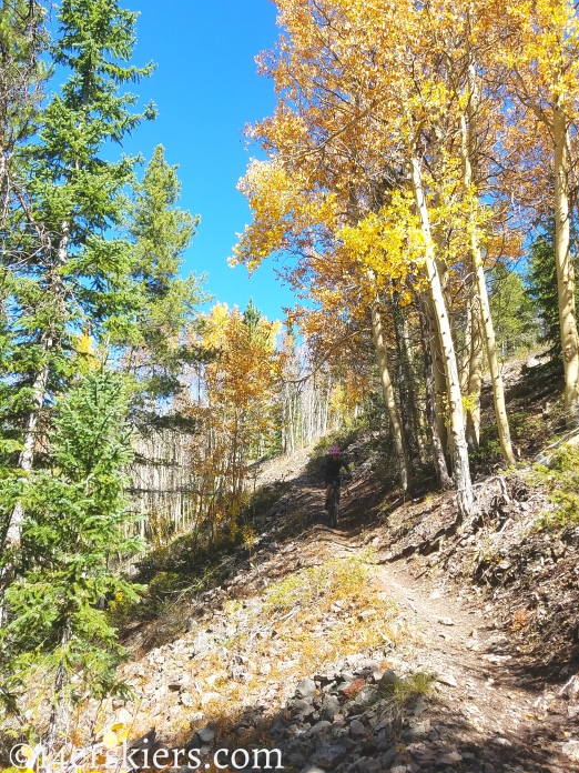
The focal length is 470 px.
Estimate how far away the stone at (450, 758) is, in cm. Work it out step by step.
Edge pixels: (435, 762), (461, 756)
Real span ~ 15.9 cm
Span in the image = sqrt((461 - 435)**2 + (762 - 756)**2) = 27 px
Distance = focal length * real span / span in the image = 470 * 15.9 / 27 = 276.8 cm
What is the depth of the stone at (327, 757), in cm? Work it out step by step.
Edge pixels: (311, 755), (344, 755)
Real span ~ 22.7 cm
Span in the image = 344 - 311 = 33 px
Distance = focal length * real span / span in the image = 470 * 22.7 / 33 = 323.3 cm
